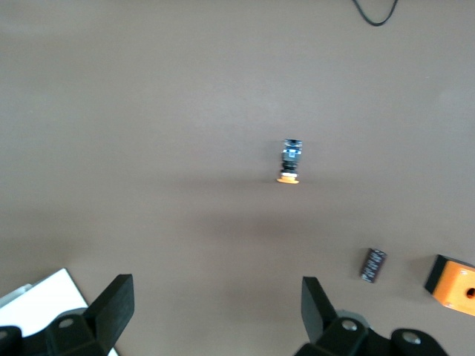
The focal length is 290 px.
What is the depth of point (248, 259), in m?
0.59
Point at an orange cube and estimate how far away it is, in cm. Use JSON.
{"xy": [455, 283], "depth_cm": 50.6}
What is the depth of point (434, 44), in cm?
50.7
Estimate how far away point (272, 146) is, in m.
0.55
